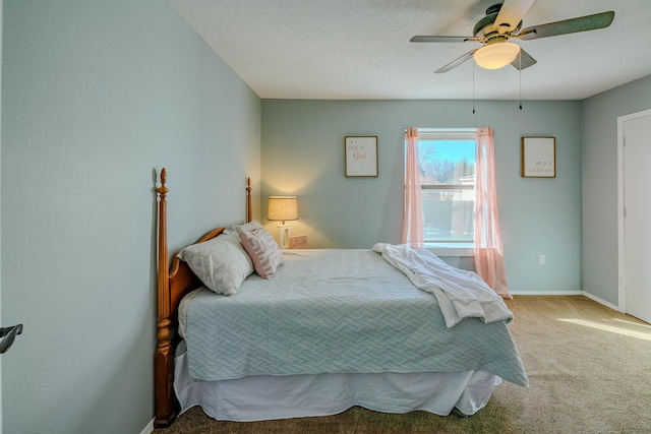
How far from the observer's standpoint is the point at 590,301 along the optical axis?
3.75m

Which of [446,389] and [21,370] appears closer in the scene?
[21,370]

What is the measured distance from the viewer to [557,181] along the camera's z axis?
398 cm

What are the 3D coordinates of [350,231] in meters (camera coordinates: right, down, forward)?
(0.32, 0.18, 4.04)

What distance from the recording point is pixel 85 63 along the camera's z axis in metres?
1.28

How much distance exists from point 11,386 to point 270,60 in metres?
2.66

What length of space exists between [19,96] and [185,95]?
1.19 metres

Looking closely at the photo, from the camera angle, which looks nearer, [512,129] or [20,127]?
[20,127]

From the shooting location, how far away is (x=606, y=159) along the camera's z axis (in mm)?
3588

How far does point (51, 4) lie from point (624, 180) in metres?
4.74

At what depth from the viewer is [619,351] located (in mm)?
2586

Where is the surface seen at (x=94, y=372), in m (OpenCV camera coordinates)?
(-0.98, 0.66, 1.34)

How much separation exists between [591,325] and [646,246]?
39.0 inches

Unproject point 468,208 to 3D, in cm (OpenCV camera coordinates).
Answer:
(185, -11, 411)

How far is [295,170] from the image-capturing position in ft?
13.1

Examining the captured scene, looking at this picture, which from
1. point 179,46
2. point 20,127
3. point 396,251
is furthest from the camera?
point 396,251

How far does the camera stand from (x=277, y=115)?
3.96 m

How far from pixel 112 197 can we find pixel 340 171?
2861 millimetres

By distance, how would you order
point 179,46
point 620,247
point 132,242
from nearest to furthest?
1. point 132,242
2. point 179,46
3. point 620,247

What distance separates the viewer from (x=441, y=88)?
11.6ft

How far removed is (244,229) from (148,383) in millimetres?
1323

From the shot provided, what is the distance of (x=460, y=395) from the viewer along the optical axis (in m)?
1.82

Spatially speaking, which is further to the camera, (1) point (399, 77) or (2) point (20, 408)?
(1) point (399, 77)
